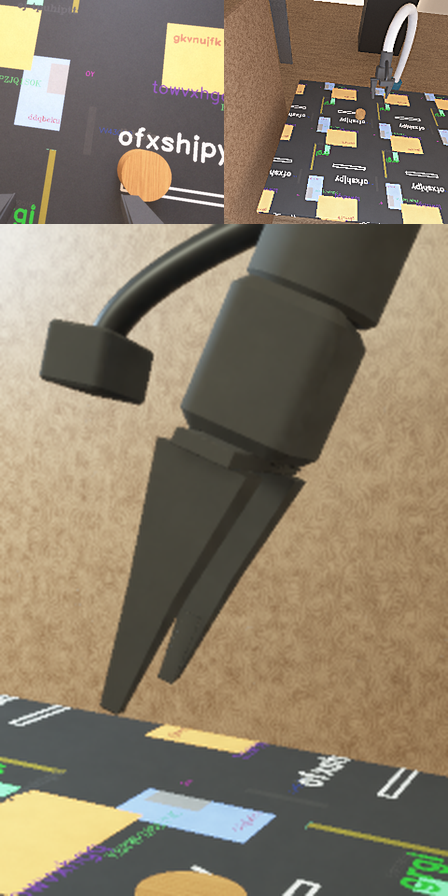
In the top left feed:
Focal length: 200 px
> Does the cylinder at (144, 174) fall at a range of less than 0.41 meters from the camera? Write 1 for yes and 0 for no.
1
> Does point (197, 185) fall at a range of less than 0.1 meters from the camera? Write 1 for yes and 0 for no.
0
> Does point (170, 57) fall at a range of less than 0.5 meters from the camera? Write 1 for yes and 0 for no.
1
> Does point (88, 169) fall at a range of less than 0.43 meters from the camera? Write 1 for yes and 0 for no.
1
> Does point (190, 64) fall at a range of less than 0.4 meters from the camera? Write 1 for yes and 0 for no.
1
